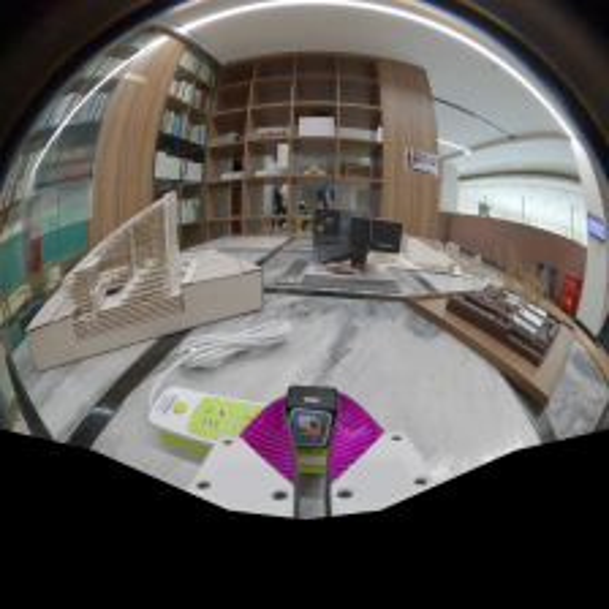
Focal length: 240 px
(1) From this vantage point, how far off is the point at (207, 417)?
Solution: 0.198 meters
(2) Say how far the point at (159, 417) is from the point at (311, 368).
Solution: 0.212 meters
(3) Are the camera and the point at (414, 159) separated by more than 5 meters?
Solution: No
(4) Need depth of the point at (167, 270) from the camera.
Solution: 0.358 meters
